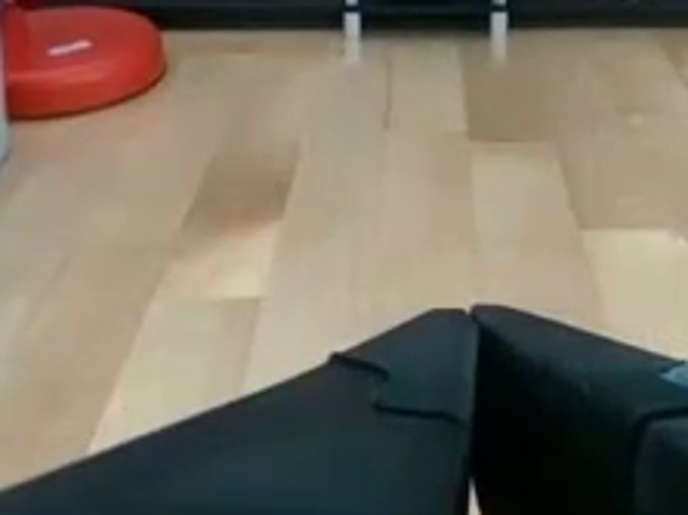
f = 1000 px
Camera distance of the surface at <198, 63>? The surface at <198, 63> sits about 0.704 meters away.
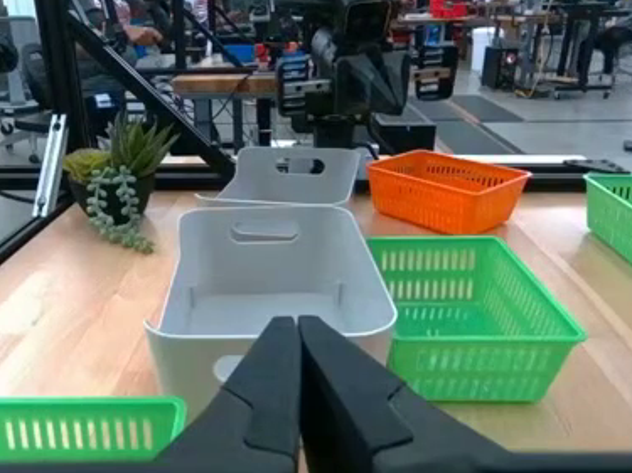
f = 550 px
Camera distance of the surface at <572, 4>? The surface at <572, 4> sits about 4.121 meters away.
